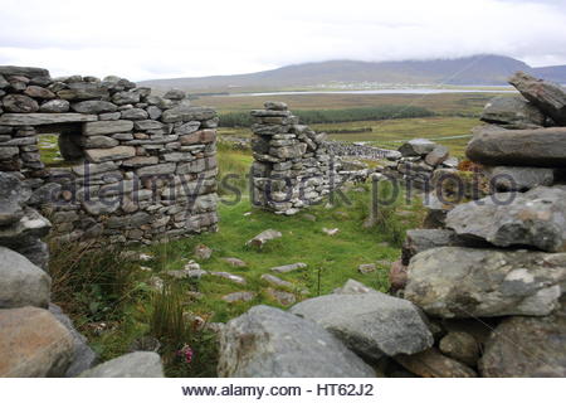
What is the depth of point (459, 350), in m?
3.289
